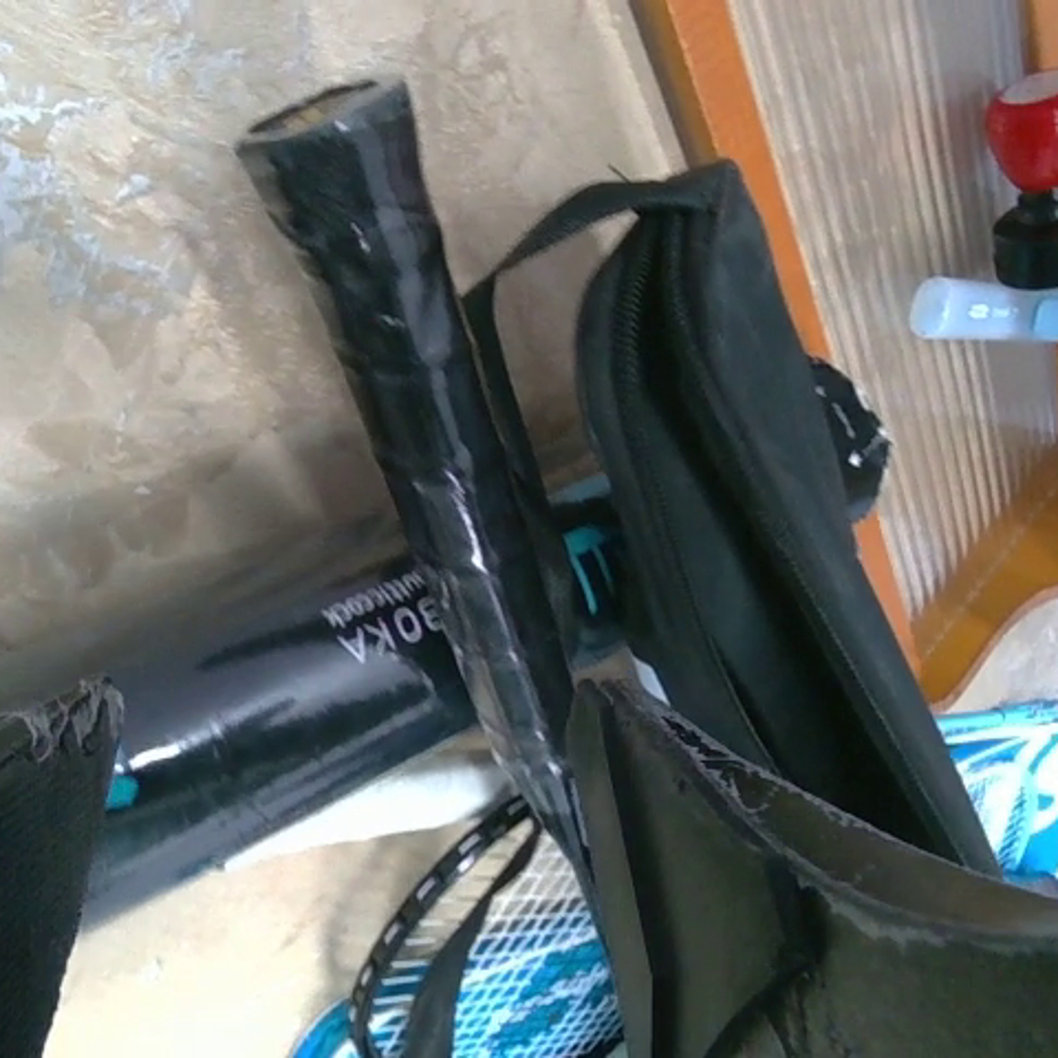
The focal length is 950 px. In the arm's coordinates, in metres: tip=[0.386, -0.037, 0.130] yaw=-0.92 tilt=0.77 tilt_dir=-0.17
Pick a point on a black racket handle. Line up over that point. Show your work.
Black racket handle: at (329, 155)
Spot straight below the gripper: (115, 509)
Error right in the picture ≈ 0.012 m
Error up in the picture ≈ 0.080 m
Picture right, in the arm's axes = (cos(yaw), sin(yaw)) = (cos(-0.92), sin(-0.92)) = (0.606, -0.796)
Picture up, in the arm's axes = (-sin(yaw), cos(yaw)) = (0.796, 0.606)
Move = error right × picture right + error up × picture up = 0.012 × (0.606, -0.796) + 0.080 × (0.796, 0.606) = (0.071, 0.039) m
New position = tip + move = (0.386, -0.037) + (0.071, 0.039) = (0.457, 0.002) m
Length of the move = √(0.071² + 0.039²) = 0.081 m
Lined up before moving (within 0.02 m)? 0.081 ≥ 0.02, so no
